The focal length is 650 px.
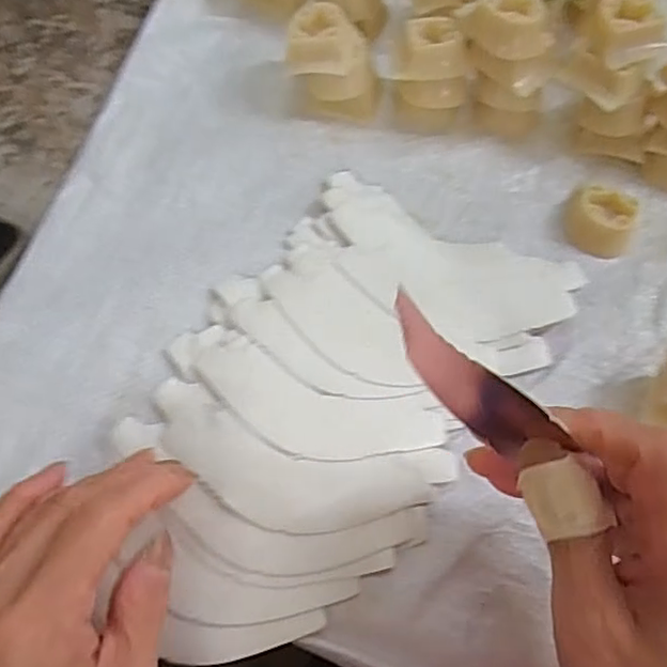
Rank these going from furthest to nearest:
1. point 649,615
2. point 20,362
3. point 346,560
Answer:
point 20,362 > point 346,560 > point 649,615

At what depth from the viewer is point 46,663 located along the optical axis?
0.19m

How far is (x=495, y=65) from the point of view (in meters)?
0.36

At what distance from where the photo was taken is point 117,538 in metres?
0.22

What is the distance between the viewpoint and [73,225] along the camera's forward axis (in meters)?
0.34

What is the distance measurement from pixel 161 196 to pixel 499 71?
19.8 centimetres

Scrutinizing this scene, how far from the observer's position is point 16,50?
0.40m

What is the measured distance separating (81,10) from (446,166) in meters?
0.26

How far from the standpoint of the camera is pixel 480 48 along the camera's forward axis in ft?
1.16

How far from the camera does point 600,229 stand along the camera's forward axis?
1.139 ft

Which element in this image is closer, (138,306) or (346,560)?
(346,560)

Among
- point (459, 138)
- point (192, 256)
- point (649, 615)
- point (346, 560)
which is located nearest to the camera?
point (649, 615)

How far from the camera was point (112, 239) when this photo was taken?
339 millimetres

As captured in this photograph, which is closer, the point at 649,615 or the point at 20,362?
the point at 649,615

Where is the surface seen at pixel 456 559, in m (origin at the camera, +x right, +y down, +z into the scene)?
(0.053, 0.096, 0.280)

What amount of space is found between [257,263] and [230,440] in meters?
0.10

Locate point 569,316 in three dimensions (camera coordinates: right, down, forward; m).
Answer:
(0.118, -0.008, 0.327)

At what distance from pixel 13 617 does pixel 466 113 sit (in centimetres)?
34.0

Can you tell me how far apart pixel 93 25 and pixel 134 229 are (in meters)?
0.17

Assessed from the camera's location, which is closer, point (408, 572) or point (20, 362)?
point (408, 572)

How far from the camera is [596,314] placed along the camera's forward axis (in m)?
0.33

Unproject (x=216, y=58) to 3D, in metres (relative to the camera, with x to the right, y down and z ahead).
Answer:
(-0.072, -0.170, 0.400)
